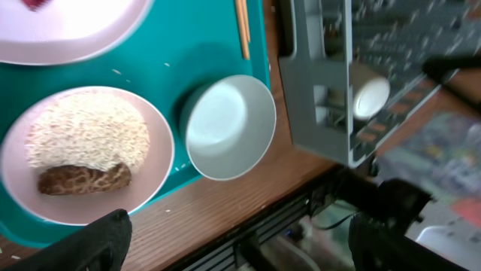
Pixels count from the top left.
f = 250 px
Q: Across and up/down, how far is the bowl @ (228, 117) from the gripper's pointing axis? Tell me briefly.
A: Shift 16 millimeters to the left and 44 millimeters down.
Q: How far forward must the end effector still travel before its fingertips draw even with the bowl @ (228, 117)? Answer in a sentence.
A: Along where the gripper points, the separation between its tips and the bowl @ (228, 117) is 221 millimeters.
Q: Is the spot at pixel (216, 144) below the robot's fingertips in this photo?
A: No.
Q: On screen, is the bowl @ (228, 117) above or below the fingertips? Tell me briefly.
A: In the 2D image, the bowl @ (228, 117) is above the fingertips.
